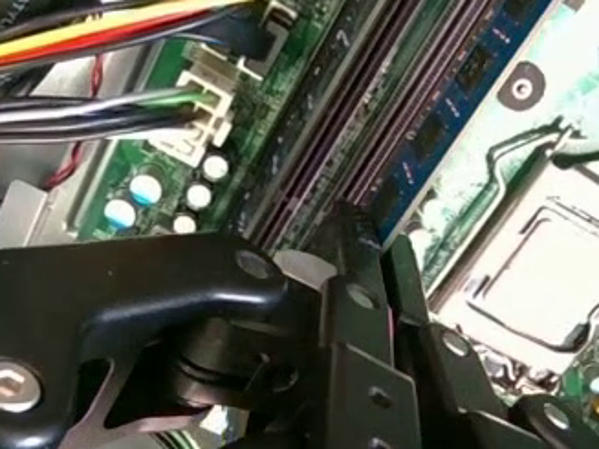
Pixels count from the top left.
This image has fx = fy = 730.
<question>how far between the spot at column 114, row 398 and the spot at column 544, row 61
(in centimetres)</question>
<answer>Best guess: 13.0 cm.</answer>
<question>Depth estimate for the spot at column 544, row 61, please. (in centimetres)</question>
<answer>About 17.7 cm from the camera.</answer>
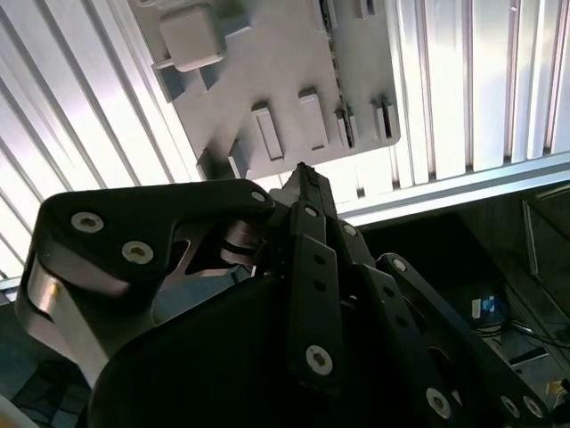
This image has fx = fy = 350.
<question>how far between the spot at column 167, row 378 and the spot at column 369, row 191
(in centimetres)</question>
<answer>Best guess: 36.0 cm.</answer>
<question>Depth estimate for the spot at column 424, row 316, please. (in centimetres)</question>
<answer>About 10.8 cm from the camera.</answer>
